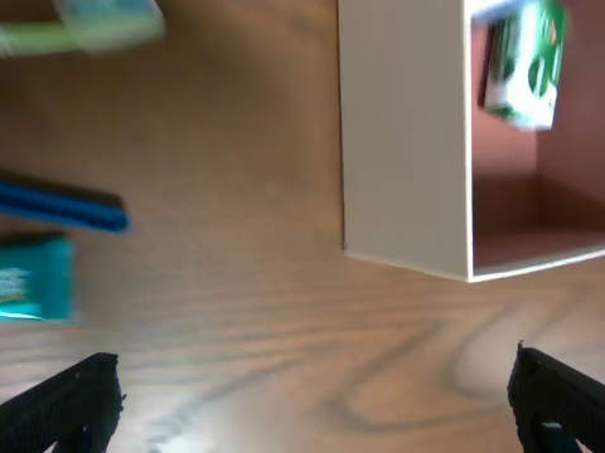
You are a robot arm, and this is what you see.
the box at (406, 139) camera depth - 0.189 m
depth to the blue handle at (14, 199) - 0.162 m
distance camera to the green toothbrush at (39, 29) - 0.165 m
the surface at (134, 87) depth - 0.185 m
farther item, the surface at (140, 95) vs the surface at (550, 73) - the surface at (550, 73)
distance from the green toothbrush at (39, 29) to the blue handle at (14, 199) - 0.070 m
farther from lens, the surface at (380, 137) or the surface at (74, 258) - the surface at (380, 137)
camera range to the surface at (280, 44) - 0.218 m
